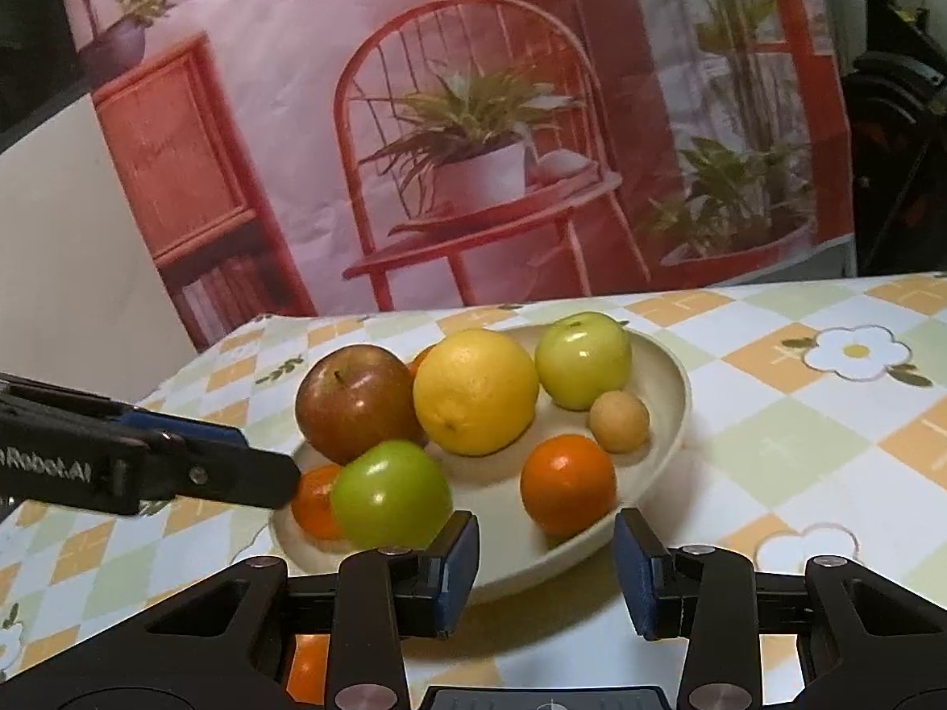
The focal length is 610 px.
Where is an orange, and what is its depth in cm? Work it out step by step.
Position in the image: (570, 479)
Endpoints: (526, 510), (608, 456)
Size in the image = √((608 − 526)² + (510 − 456)²) = 98 px
Physical size ≈ 3.4 cm
Distance from the camera = focal length × physical size / size in the image = 610 × 3.4 / 98 = 21.2 cm
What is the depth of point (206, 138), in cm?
72.5
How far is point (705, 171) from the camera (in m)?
0.98
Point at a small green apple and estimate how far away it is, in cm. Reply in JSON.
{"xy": [391, 496], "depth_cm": 22.0}
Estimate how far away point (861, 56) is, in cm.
96.2
